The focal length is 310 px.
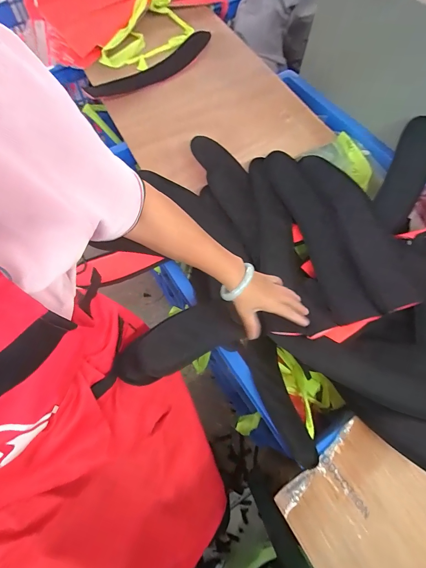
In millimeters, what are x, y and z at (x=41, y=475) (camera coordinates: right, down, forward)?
(-224, 248, 380)

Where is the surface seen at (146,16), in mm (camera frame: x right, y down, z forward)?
(-213, -835, 969)

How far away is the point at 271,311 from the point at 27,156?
0.42m

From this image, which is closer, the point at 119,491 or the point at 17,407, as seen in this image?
the point at 17,407

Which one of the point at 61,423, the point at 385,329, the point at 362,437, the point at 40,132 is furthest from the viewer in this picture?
the point at 385,329

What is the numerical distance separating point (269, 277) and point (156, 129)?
1.697 feet

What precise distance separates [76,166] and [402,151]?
2.498 feet

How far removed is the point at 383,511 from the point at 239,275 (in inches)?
16.25

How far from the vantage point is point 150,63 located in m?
0.87

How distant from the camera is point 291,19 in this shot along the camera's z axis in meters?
1.08

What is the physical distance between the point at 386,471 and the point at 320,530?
0.451ft

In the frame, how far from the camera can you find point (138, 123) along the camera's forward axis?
0.79 m

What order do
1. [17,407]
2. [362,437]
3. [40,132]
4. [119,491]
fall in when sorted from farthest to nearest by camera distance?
1. [362,437]
2. [119,491]
3. [17,407]
4. [40,132]

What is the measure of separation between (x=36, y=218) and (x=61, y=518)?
42.0cm

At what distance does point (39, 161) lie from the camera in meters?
0.20

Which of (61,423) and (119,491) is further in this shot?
(119,491)

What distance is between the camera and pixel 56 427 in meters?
0.37

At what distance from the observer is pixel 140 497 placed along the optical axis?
442 mm

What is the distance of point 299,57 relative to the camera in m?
1.04

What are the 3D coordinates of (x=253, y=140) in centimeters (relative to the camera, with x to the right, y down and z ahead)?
(9.8, -36.4, 79.5)

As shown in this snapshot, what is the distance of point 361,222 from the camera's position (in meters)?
0.65

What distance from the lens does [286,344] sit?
1.798 feet

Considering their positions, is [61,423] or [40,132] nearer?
[40,132]
